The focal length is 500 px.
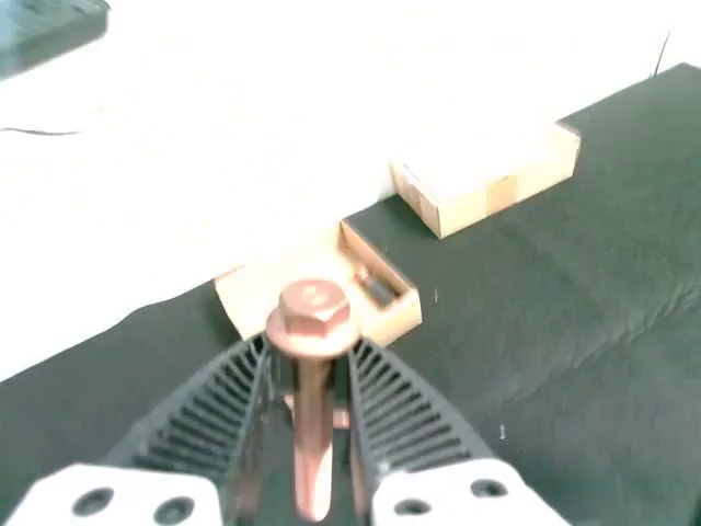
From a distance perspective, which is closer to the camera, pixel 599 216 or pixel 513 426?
pixel 513 426

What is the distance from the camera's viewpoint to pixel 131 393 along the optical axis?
1.515 feet

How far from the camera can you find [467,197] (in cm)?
52.6

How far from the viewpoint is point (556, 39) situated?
58.3 centimetres

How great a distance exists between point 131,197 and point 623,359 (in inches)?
18.01

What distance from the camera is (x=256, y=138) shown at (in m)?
0.49

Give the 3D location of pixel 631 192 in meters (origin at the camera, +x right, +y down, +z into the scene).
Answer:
(0.320, -0.072, 0.552)

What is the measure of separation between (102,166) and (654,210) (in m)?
0.55

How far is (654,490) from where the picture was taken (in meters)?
0.35

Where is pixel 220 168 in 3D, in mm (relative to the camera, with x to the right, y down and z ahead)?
(-119, -88, 491)

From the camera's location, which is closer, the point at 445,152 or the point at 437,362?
the point at 437,362

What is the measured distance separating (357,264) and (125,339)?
25.1 cm

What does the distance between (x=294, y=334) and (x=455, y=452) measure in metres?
0.04

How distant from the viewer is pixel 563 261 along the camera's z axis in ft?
1.65

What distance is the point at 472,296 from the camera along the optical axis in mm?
491

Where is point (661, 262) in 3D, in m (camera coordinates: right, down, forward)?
(0.308, 0.005, 0.483)

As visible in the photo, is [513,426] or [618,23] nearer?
[513,426]

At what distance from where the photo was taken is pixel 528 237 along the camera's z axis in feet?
1.74

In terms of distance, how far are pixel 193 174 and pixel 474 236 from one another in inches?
11.84

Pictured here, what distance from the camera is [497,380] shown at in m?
0.43

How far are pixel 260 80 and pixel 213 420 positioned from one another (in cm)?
42.1
